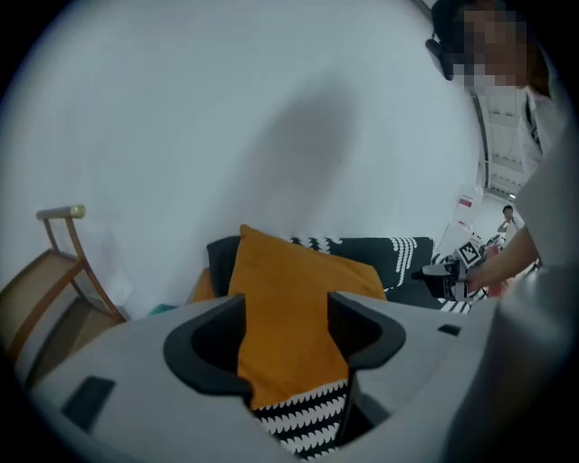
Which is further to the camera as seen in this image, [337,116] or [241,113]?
[337,116]

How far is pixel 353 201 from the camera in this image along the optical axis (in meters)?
0.47

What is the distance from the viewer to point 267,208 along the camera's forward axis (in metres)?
0.40

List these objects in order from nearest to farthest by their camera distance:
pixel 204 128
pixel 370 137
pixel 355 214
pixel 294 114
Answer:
pixel 204 128 < pixel 294 114 < pixel 370 137 < pixel 355 214

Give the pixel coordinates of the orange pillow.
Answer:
(290, 290)

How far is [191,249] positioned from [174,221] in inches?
4.09

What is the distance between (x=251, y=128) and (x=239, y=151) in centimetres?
6.5

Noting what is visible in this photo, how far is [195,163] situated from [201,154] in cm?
2.7

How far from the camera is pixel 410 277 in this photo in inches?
28.35

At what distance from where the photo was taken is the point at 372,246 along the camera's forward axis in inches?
21.45

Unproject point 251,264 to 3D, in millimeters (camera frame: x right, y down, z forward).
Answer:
(-70, 69, 251)

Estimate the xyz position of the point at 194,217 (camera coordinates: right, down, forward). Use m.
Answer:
(-0.264, -0.031, 0.343)

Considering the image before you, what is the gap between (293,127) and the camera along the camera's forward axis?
0.32 meters

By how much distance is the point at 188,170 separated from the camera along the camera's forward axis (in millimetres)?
288

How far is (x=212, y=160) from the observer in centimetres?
29.6

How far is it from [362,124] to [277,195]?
1.230 ft

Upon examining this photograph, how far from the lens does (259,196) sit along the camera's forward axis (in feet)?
1.23

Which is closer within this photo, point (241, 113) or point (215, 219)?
point (241, 113)

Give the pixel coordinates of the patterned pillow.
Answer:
(303, 417)
